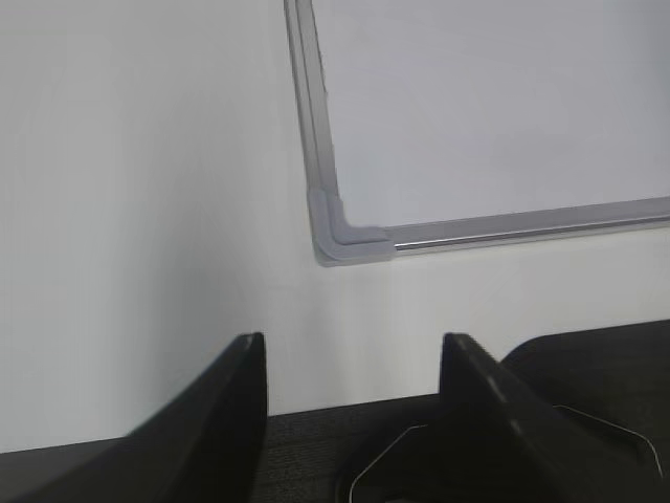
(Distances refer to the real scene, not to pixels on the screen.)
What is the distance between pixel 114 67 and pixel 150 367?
0.669ft

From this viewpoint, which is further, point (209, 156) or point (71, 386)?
point (209, 156)

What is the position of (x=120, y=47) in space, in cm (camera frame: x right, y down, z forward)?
(-14.9, -13.0, 36.1)

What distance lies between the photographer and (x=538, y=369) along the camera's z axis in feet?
1.238

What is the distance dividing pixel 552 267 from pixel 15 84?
37.5 cm

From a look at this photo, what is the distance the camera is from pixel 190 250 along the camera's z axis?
1.060 feet

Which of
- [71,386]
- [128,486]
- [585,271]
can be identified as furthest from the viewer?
[585,271]

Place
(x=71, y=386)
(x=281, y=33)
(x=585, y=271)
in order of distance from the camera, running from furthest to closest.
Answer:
(x=281, y=33), (x=585, y=271), (x=71, y=386)

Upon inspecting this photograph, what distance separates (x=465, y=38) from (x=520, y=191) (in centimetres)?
12.0

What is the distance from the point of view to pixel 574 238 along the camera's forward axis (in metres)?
0.339

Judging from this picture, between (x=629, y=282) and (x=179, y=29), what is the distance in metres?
0.348

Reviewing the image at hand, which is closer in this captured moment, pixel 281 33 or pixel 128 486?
pixel 128 486

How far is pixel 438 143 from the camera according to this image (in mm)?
347

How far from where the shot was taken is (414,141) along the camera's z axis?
346 mm

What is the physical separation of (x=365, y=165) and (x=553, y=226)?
0.416 ft

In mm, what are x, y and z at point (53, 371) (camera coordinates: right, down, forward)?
(-162, 79, 299)

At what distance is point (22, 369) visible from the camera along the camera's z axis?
11.76 inches

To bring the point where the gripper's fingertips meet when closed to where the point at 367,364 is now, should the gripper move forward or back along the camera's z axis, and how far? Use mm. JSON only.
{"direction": "forward", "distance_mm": 188}

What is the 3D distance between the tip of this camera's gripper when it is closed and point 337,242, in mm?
203

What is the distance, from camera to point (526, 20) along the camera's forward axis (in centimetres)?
37.7

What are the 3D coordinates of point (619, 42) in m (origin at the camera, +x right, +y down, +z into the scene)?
(0.205, -0.138, 0.375)

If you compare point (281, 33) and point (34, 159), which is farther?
point (281, 33)

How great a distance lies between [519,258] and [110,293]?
256 mm

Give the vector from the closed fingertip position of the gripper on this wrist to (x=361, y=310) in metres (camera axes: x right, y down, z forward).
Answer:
(0.014, 0.015, 0.197)

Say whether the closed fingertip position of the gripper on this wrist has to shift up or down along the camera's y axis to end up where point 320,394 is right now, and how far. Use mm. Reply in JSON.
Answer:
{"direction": "down", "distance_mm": 62}

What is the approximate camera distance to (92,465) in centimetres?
7.0

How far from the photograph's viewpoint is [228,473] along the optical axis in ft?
0.290
